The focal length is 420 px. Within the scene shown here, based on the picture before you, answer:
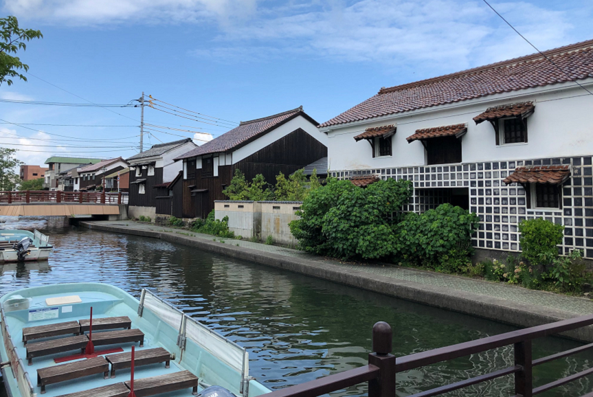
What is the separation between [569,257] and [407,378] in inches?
270

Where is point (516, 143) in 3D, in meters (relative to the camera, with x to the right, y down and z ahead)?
(6.65, -1.67, 12.66)

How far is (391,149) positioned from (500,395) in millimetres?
11721

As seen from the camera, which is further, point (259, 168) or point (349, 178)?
point (259, 168)

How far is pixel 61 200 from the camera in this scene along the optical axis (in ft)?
124

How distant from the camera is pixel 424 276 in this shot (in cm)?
1289

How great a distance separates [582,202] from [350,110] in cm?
1081

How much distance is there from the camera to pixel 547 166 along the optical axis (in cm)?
1173

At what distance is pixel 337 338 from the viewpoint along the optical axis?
8442 mm

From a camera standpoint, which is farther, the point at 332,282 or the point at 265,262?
the point at 265,262

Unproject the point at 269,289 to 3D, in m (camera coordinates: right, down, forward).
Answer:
(-0.84, 2.77, 12.75)

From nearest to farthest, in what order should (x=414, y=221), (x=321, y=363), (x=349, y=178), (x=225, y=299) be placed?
(x=321, y=363)
(x=225, y=299)
(x=414, y=221)
(x=349, y=178)

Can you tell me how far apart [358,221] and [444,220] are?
291cm

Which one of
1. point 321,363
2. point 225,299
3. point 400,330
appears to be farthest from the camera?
point 225,299

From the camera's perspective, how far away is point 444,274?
1328 cm

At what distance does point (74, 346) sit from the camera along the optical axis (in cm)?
613

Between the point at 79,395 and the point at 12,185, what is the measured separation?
5804 centimetres

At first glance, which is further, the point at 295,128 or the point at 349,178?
the point at 295,128

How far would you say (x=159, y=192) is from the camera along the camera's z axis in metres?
37.1

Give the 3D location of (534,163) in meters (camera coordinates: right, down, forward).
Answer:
(6.91, -1.03, 12.17)

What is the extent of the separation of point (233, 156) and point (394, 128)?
14.6m

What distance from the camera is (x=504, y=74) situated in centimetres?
1503

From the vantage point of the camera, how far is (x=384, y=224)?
15106 millimetres
